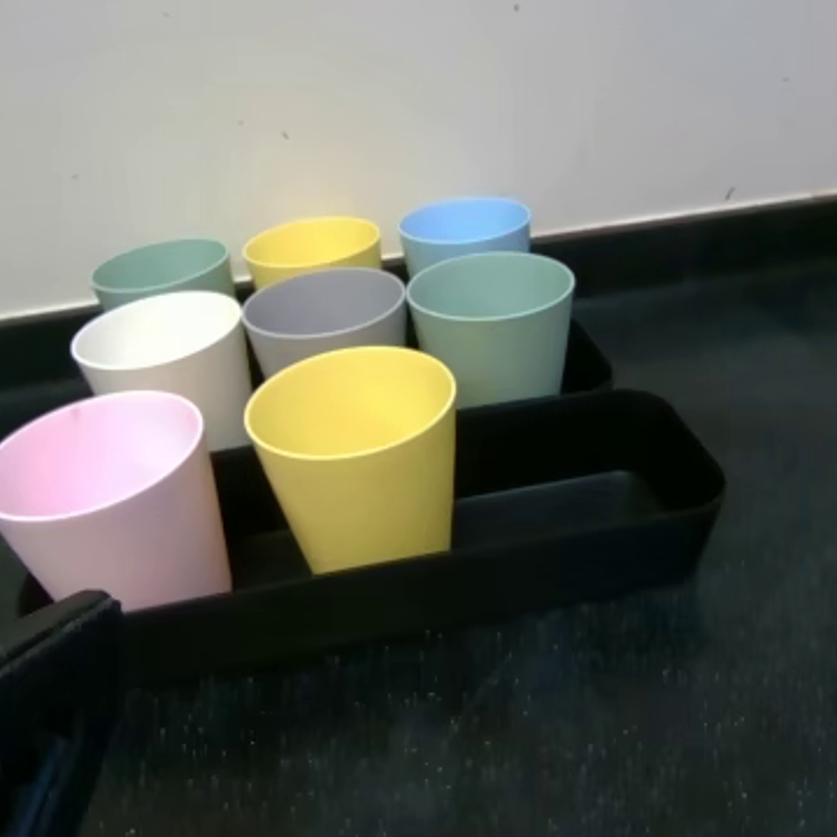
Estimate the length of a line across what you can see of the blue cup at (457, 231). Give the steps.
Actual size ≈ 7.2 cm
Opposite edges: (404, 243), (529, 216)
Size in the image = √((529 − 404)² + (243 − 216)²) = 128 px
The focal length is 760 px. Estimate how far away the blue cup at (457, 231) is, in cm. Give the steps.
Distance from the camera = focal length × actual size / size in the image = 760 × 7.2 / 128 = 42.8 cm
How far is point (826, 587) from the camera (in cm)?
29.7
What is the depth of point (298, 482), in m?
0.261
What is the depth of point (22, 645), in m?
0.088
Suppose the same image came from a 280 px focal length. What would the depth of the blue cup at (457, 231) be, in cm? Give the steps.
Distance from the camera = focal length × actual size / size in the image = 280 × 7.2 / 128 = 15.8 cm
